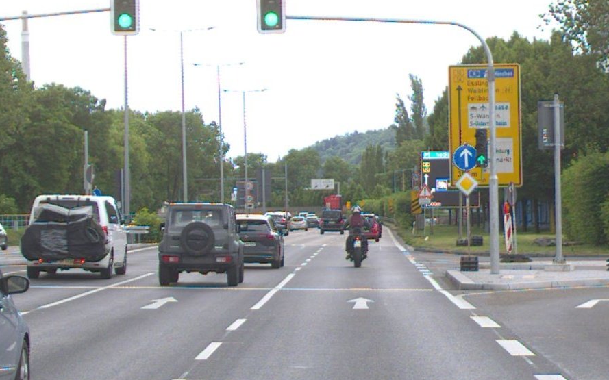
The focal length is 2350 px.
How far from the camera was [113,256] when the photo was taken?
1984 inches

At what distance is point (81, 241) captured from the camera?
50.3m

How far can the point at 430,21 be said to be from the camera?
5227 centimetres

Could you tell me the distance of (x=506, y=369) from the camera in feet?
75.6

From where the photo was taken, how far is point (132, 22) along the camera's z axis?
52.1m

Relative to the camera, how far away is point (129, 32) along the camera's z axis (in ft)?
171

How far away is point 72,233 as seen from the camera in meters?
50.2

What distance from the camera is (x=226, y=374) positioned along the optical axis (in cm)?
2231

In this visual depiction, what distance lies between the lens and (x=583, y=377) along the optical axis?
2186cm
